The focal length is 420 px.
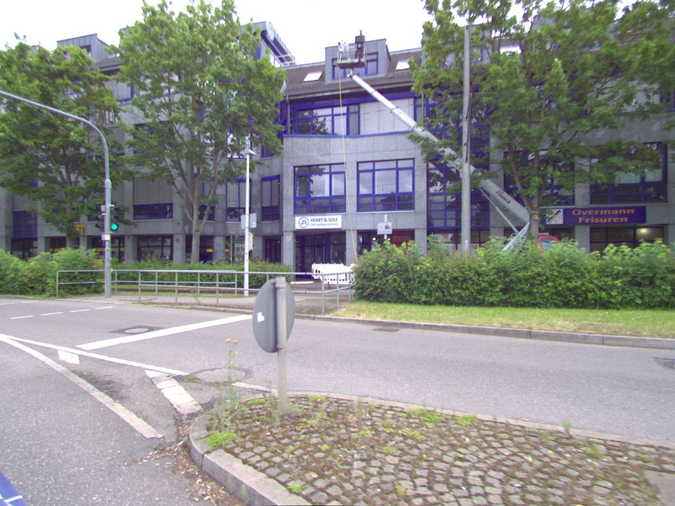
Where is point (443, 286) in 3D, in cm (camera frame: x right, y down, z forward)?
(296, 90, 1200)

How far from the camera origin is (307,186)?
2416cm

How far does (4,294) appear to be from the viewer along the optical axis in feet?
50.8

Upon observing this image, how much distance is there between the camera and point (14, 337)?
7140 millimetres

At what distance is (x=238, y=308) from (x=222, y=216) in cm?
1923

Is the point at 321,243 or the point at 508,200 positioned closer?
the point at 508,200

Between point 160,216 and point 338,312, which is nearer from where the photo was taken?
point 338,312

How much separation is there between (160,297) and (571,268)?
12.6 metres

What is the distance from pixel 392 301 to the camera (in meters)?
12.4

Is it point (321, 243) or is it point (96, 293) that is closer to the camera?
point (96, 293)

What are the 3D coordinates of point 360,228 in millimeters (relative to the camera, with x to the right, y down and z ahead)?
(1265, -1299, 23418)

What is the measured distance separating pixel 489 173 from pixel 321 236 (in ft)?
40.0

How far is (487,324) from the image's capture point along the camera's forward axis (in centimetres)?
779

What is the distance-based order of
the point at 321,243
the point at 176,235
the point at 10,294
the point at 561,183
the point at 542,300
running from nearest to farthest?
the point at 542,300 < the point at 10,294 < the point at 561,183 < the point at 176,235 < the point at 321,243

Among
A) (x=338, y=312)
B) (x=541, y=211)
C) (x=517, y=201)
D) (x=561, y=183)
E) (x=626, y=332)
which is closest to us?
(x=626, y=332)

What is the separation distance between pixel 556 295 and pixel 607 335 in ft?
14.9

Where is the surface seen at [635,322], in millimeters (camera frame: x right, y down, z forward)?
(5074, 1163, 7508)

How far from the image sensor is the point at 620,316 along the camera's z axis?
8576 mm

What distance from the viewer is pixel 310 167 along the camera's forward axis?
80.1ft

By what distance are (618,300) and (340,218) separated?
47.7 feet

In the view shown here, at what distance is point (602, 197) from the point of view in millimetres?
20698

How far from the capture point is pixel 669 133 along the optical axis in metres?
19.9

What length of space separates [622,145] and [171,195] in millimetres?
23597
